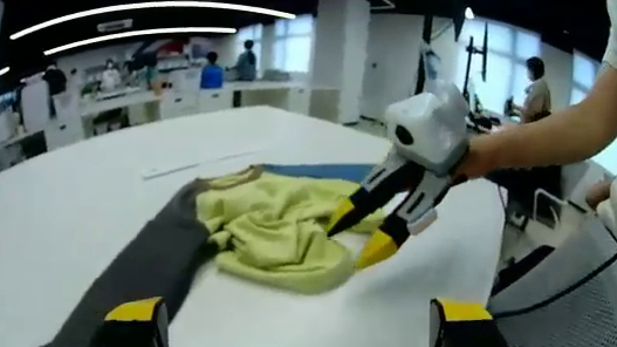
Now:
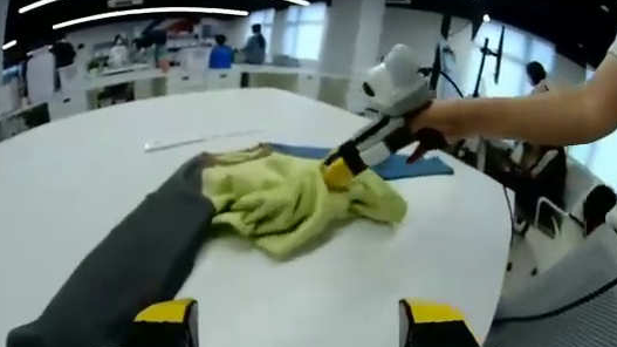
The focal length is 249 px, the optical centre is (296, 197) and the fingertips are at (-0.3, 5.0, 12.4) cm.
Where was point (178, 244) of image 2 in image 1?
[176, 269]
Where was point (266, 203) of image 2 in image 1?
[258, 224]
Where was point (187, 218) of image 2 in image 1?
[184, 244]
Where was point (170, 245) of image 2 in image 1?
[168, 271]
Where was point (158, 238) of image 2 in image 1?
[157, 264]
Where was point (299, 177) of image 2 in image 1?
[289, 197]
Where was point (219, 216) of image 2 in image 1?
[212, 238]
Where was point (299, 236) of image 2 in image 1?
[290, 254]
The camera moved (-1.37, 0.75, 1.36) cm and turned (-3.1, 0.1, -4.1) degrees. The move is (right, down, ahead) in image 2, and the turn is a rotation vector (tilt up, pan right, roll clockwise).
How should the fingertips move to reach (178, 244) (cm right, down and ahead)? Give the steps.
Match in image 1: (176, 269)
Lens distortion: too large to triangulate
Depth by eye ≈ 22.3 cm
Right of the camera ≈ -11.6 cm
Down from the camera ≈ 4.6 cm
From the fingertips = (right, down, depth) − fingertips = (-11.6, 4.6, 22.3) − (-0.3, 5.0, 12.4) = (-11.3, -0.4, 9.9) cm
If I closed now, would that point be between the fingertips? no
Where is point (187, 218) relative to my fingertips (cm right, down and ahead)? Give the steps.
Match in image 1: (184, 244)
Lens distortion: small
Without the rotation = (184, 244) rotated by (3.1, -0.1, 4.1) degrees = (182, 222)
Parallax in x = 182 − 187 = -5 px, too small to triangulate
Depth by eye ≈ 25.2 cm
Right of the camera ≈ -11.8 cm
Down from the camera ≈ 2.3 cm
From the fingertips = (right, down, depth) − fingertips = (-11.8, 2.3, 25.2) − (-0.3, 5.0, 12.4) = (-11.5, -2.7, 12.8) cm
If I closed now, would that point be between the fingertips? no
